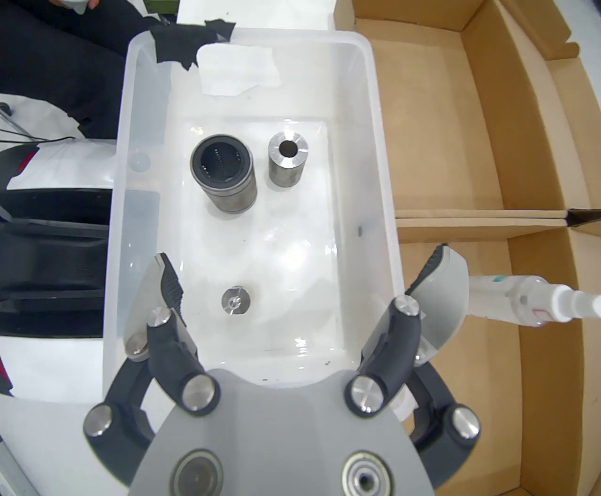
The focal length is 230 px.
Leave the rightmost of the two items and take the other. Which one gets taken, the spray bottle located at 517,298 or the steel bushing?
The steel bushing.
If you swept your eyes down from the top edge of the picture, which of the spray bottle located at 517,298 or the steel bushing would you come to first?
The steel bushing.
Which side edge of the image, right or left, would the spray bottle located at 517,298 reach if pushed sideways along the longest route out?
Left.
